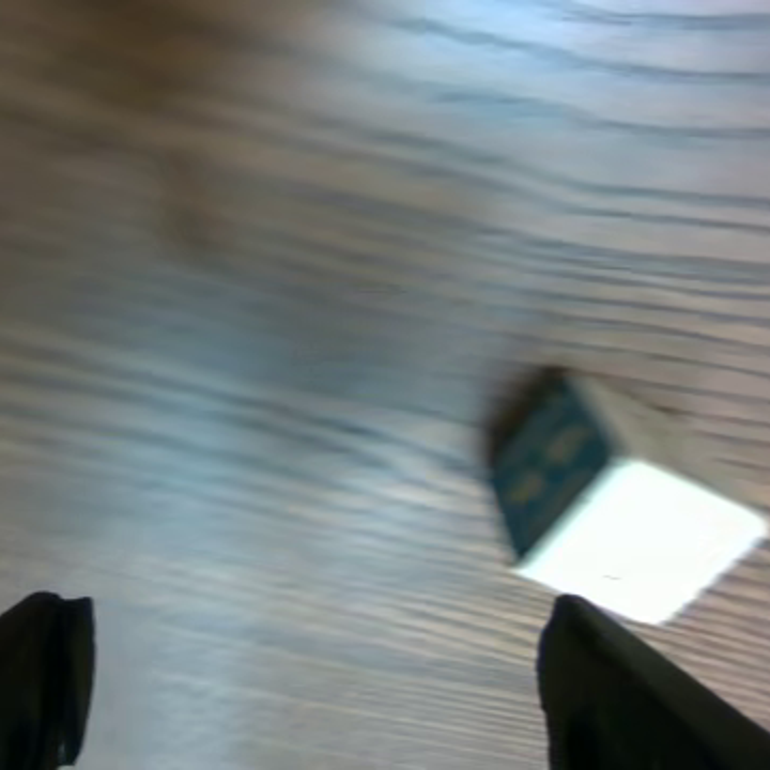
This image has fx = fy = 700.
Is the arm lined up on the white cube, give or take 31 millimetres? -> no
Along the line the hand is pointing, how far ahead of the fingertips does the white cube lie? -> 21 millimetres ahead.
